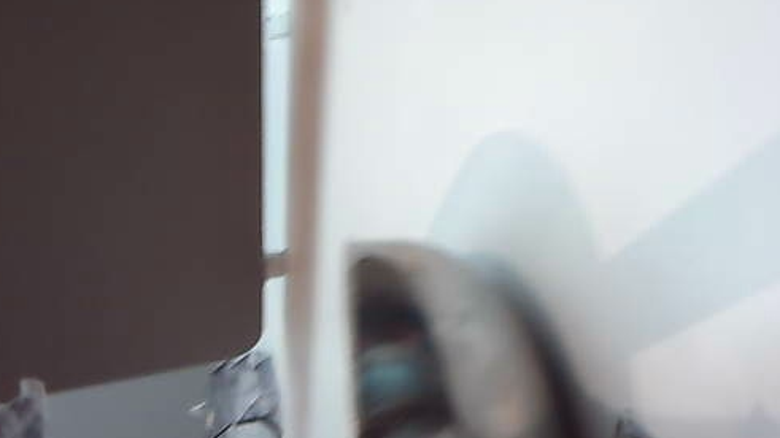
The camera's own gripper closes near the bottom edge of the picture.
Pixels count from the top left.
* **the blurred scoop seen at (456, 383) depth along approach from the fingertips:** 5.4 centimetres
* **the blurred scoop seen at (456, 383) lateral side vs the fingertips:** Right
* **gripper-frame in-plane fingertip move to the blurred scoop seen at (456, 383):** Right 2.3 centimetres / down 5.6 centimetres
